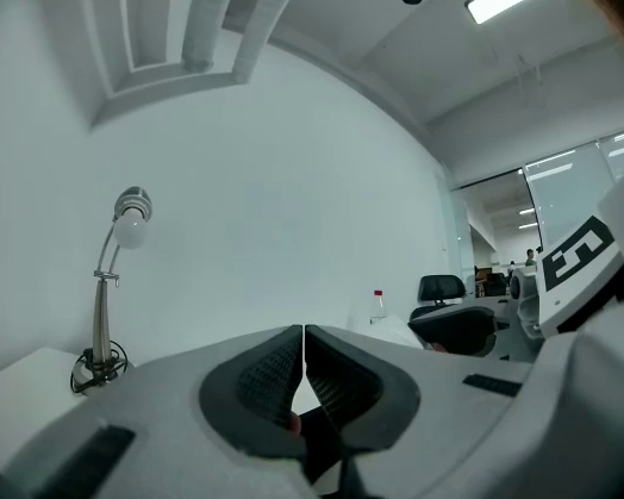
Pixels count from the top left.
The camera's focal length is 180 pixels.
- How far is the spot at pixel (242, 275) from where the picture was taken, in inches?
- Roughly 21.2 inches.
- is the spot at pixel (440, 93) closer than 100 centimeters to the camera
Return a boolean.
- False
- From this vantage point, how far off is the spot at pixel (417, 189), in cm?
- Roughly 128.9 centimeters.
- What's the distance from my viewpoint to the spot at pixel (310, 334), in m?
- Roughly 0.101 meters.
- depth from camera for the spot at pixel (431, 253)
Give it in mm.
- Roughly 1281 millimeters.
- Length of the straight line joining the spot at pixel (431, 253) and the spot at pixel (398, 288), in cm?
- Roughly 58.0 centimeters.
